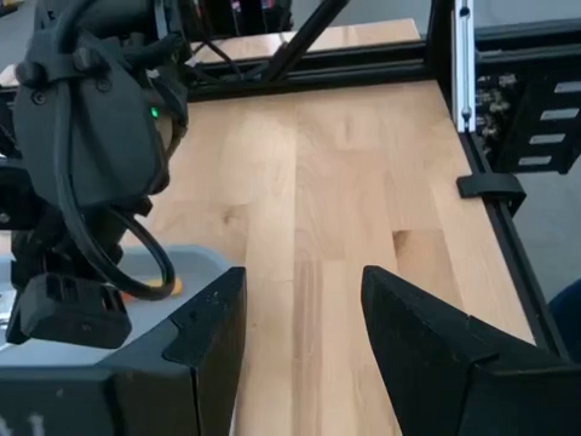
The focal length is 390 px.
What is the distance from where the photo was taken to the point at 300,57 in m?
0.53

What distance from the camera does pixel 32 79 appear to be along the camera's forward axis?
0.529 ft

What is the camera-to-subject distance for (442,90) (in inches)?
20.21

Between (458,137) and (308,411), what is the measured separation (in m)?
0.34

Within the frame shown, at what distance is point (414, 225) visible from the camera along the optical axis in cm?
38.7

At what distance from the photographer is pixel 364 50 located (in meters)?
0.56

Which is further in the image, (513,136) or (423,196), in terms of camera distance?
(513,136)

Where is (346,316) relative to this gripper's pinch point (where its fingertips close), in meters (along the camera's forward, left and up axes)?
(0.224, -0.043, -0.063)

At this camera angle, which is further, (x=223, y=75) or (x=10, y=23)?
(x=10, y=23)

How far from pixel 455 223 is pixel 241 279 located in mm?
332

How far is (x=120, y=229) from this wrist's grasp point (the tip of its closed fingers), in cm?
18.1

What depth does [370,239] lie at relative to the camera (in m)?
0.38

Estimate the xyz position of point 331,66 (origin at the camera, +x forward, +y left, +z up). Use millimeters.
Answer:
(563, -57, 216)

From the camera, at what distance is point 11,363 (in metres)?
0.35

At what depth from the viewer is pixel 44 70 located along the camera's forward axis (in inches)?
6.43

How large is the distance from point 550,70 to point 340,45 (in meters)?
0.28

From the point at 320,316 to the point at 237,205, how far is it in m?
0.16

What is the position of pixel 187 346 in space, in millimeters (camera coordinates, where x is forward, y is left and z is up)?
(62, 17, -21)

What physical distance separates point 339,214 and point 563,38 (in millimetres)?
407

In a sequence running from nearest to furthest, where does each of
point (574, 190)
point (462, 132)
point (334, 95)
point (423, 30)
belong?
point (462, 132) → point (334, 95) → point (423, 30) → point (574, 190)

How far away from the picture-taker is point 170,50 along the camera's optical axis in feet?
0.72

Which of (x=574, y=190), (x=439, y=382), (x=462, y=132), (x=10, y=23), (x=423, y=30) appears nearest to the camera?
(x=439, y=382)

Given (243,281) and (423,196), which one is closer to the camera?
(243,281)

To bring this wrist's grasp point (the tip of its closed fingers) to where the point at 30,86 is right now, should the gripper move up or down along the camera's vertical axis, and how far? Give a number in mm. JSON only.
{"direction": "up", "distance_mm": 77}

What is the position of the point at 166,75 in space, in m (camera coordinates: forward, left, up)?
(0.224, 0.072, 0.082)

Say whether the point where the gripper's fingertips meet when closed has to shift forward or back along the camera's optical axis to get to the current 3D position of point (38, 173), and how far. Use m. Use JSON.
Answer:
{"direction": "forward", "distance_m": 0.060}

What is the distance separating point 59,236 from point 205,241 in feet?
0.59
